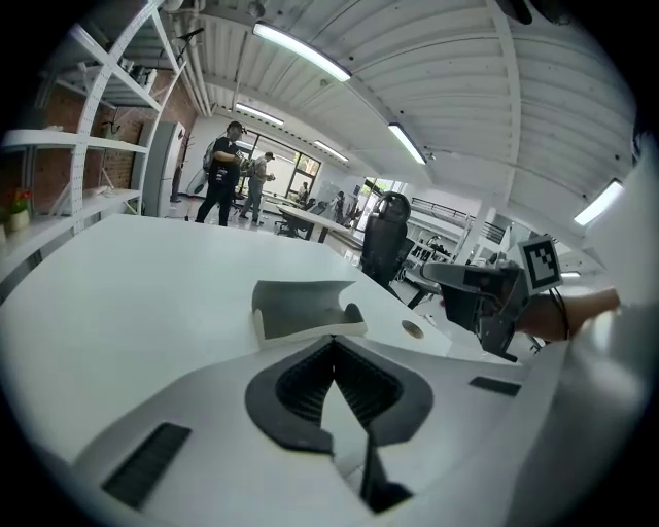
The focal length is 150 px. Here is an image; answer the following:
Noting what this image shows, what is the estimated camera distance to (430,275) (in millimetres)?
183

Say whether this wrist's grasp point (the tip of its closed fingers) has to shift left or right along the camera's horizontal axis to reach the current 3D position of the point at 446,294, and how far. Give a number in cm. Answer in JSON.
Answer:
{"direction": "right", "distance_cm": 14.9}

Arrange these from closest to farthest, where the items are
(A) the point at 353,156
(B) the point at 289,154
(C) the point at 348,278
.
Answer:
(C) the point at 348,278 → (A) the point at 353,156 → (B) the point at 289,154

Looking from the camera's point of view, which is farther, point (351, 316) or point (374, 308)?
point (374, 308)

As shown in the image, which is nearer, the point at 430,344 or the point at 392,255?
the point at 430,344

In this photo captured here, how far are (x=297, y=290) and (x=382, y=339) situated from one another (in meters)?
0.17

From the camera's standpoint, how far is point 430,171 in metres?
3.27

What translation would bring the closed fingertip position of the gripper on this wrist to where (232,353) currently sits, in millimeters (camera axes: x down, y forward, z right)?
(48, 30, -117)

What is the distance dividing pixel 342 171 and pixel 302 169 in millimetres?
1501

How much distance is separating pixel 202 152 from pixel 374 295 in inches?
225.88

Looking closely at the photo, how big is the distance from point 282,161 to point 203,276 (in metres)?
6.01

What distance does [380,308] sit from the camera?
35.3 centimetres

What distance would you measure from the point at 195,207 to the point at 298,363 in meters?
4.62

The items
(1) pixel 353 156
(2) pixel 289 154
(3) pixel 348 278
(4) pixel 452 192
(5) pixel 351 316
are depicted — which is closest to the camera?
(5) pixel 351 316

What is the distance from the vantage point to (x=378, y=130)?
2.60 m

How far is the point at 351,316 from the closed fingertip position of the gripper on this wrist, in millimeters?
152

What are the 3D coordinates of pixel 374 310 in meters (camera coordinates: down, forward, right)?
(0.110, 0.336, 0.098)

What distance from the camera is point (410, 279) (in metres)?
3.62

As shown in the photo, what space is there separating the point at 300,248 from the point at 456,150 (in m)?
3.52

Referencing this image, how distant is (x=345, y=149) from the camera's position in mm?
3776

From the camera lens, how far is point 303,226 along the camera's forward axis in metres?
2.72

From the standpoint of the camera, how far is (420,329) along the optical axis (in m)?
0.32

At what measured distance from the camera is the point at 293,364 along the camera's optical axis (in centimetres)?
7.5

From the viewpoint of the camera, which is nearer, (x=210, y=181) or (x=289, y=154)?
(x=210, y=181)

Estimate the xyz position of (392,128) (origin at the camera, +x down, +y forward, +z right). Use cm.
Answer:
(-211.5, 190.3, 97.4)

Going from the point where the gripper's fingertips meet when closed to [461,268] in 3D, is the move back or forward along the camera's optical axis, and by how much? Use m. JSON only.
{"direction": "forward", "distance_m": 0.046}

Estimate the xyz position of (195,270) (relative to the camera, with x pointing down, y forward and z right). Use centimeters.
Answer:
(1.5, 22.7, -24.4)
